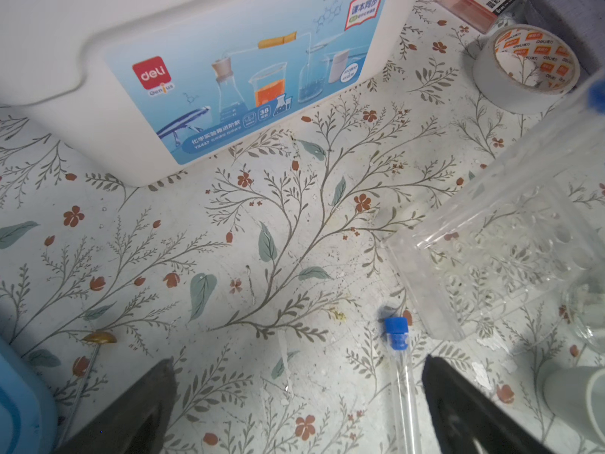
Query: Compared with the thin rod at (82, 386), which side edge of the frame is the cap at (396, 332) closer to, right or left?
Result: right
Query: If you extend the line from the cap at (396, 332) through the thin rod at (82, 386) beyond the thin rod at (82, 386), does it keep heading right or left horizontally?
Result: left
